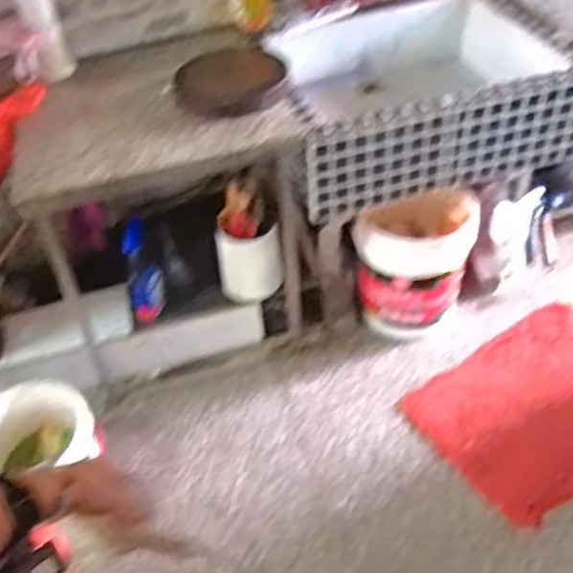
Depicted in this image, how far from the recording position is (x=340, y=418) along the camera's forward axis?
1692mm

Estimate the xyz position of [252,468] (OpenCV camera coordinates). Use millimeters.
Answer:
(-84, 445, 1599)

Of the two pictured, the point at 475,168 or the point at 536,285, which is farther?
the point at 536,285

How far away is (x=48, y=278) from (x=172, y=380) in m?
0.490

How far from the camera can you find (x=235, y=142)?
1.301 metres

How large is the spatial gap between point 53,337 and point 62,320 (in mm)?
59

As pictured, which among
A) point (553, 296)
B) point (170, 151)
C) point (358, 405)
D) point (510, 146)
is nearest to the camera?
point (170, 151)

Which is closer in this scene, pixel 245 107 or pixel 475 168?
pixel 245 107

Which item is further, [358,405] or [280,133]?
[358,405]

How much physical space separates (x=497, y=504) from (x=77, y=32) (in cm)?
151.7

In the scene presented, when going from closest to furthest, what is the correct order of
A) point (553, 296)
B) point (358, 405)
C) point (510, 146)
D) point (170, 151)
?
point (170, 151) → point (510, 146) → point (358, 405) → point (553, 296)

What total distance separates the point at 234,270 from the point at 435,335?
615 mm

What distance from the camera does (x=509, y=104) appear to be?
1.415 metres

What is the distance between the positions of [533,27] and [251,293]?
953 millimetres

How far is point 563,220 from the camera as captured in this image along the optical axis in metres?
2.148

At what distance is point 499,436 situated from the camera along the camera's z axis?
1.641 meters

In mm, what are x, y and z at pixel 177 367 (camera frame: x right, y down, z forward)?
(-305, 227, 1806)

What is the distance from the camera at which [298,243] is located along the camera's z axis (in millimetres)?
1626

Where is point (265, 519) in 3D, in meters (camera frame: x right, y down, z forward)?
(-0.051, 0.538, 1.520)

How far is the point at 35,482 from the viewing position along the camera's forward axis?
0.569 metres

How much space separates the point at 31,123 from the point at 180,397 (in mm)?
795

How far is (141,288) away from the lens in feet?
5.260

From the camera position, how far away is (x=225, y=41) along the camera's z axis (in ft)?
5.317
